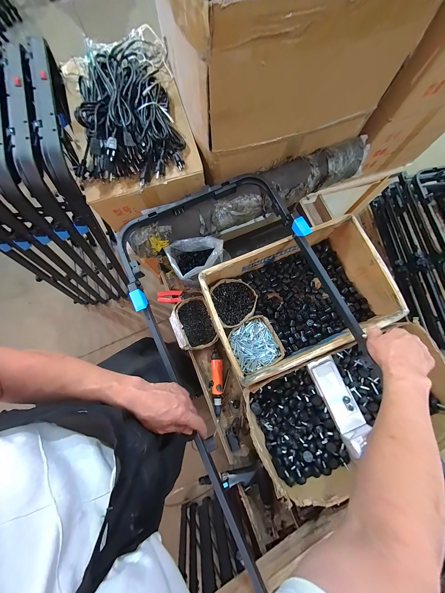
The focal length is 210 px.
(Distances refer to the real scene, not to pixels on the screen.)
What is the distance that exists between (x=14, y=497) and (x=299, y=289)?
2.539 feet

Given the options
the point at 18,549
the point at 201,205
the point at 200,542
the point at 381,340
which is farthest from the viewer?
the point at 200,542

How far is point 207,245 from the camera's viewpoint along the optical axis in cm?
68.6

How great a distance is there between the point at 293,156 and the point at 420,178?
105.2 cm

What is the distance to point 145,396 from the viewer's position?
39.2 cm

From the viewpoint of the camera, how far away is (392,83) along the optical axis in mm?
565

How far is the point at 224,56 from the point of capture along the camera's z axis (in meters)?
0.393

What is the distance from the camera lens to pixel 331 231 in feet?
2.365

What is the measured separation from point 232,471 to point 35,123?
3.583ft

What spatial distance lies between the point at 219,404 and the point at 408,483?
0.537m

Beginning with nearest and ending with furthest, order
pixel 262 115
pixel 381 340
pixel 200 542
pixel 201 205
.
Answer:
1. pixel 381 340
2. pixel 262 115
3. pixel 201 205
4. pixel 200 542

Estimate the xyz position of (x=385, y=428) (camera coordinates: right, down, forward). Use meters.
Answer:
(0.233, 0.188, 0.299)

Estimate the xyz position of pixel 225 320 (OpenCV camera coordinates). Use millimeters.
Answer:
(11, 78, 691)

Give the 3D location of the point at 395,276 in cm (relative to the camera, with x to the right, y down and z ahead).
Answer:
(108.6, -12.2, 131.0)

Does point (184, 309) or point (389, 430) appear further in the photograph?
point (184, 309)

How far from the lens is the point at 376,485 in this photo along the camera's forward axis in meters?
0.255

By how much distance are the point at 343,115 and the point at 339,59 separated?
17.7 cm

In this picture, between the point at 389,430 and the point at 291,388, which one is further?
the point at 291,388

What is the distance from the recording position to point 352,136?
2.259 feet

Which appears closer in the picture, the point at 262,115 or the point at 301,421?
the point at 262,115

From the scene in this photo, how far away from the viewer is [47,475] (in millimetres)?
219

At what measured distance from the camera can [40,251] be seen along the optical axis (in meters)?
0.739

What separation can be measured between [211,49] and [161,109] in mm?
289
